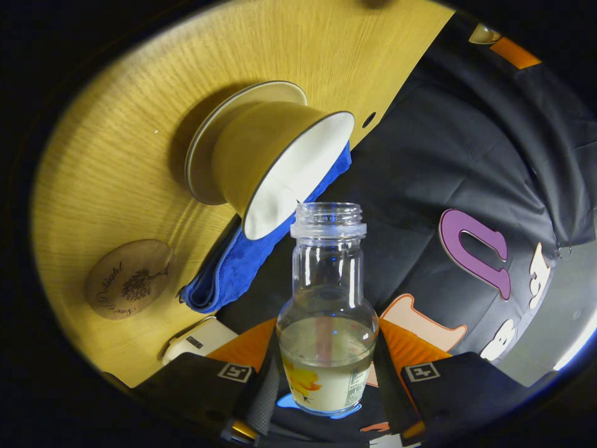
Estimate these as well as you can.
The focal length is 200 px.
<question>Out of the spot at <283, 342> and the spot at <489, 231>, which one is the farther away?
[1] the spot at <283, 342>
[2] the spot at <489, 231></question>
<answer>2</answer>
<question>What depth would a depth sensor at the camera report for the spot at <376, 308>?
[1] 61 cm
[2] 43 cm</question>
<answer>2</answer>
<question>How far from the camera would you say the spot at <446, 133> is?
[1] 42 cm
[2] 75 cm</question>
<answer>1</answer>
<question>Who's closer to the camera, the spot at <364, 137> or the spot at <301, 242>?
[1] the spot at <364, 137>
[2] the spot at <301, 242></question>
<answer>2</answer>
